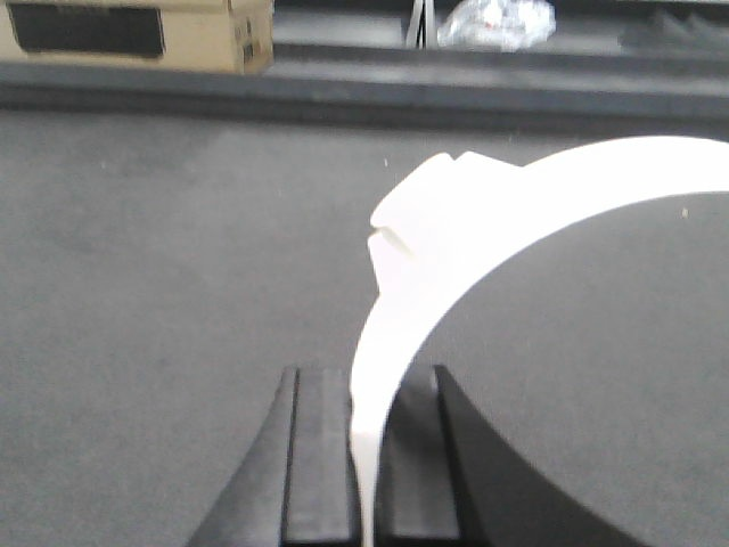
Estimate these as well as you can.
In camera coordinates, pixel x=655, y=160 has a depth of 10.2 centimeters.
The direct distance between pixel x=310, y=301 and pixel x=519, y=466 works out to 50.9 centimeters.
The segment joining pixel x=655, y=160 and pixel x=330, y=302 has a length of 49.1 centimeters.
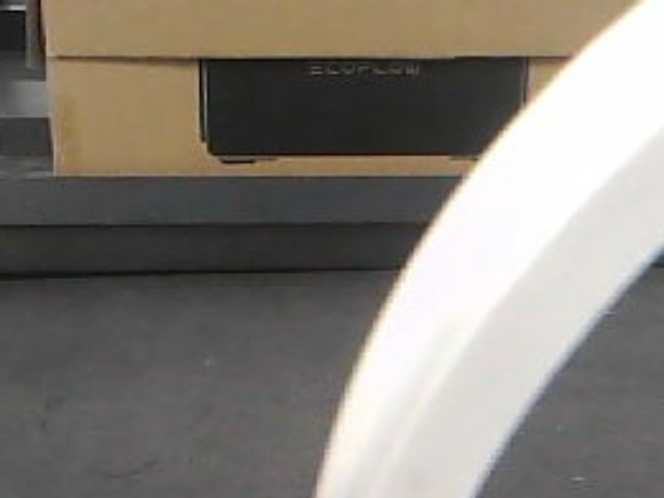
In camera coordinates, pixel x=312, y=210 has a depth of 90.6 centimeters.
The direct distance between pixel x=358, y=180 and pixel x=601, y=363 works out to 21.3 centimeters.
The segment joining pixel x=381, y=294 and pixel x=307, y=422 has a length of 17.3 centimeters.
